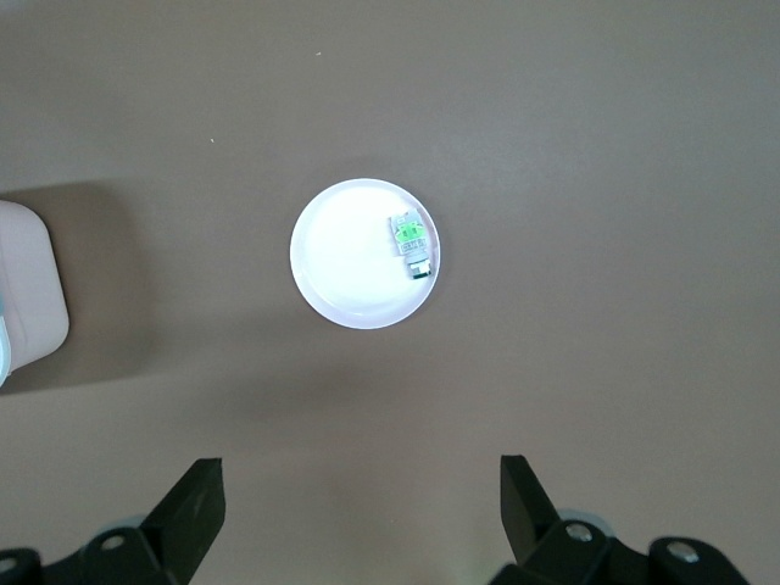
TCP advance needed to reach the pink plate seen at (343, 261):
440 mm
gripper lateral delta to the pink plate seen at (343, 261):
left: 47 mm
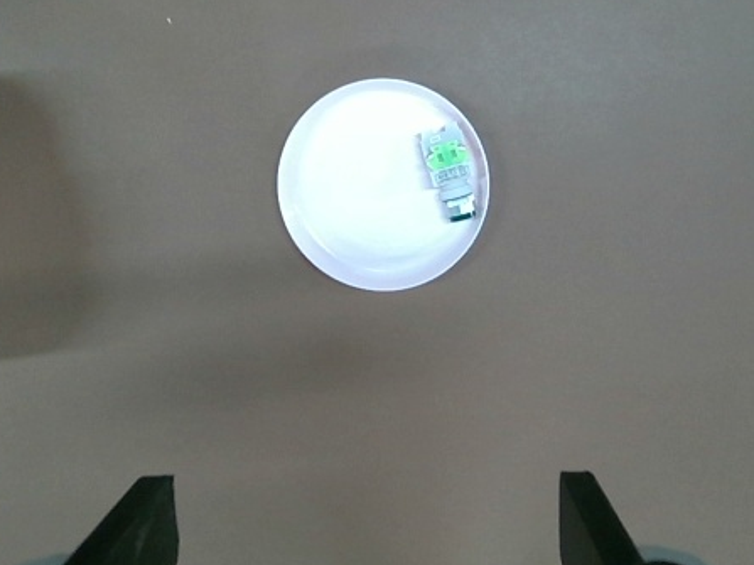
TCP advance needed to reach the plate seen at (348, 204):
429 mm
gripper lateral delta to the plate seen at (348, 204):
left: 40 mm
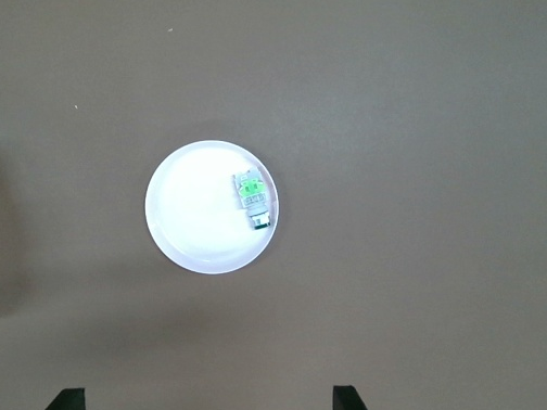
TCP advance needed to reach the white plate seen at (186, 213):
441 mm
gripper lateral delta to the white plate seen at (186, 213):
left: 57 mm
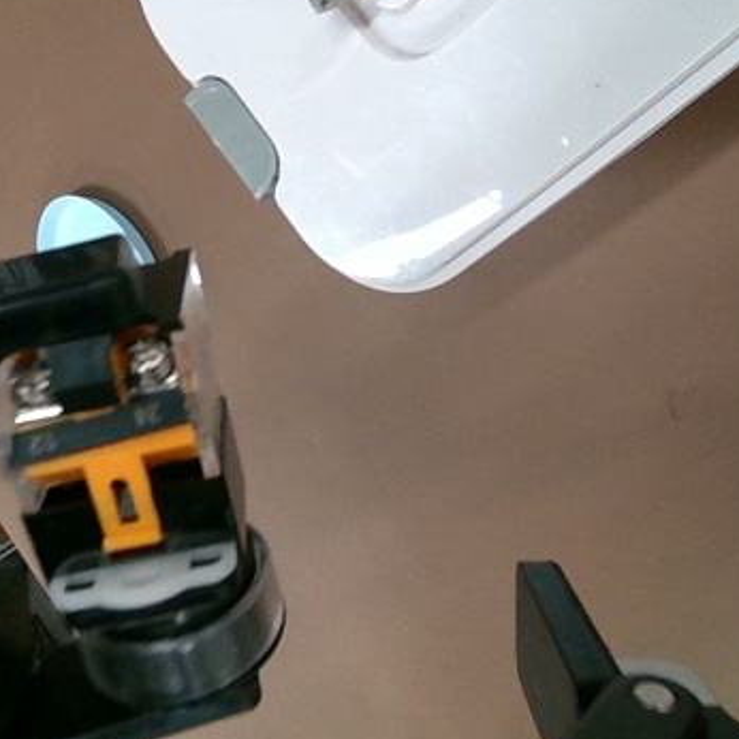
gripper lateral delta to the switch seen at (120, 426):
left: 24 mm
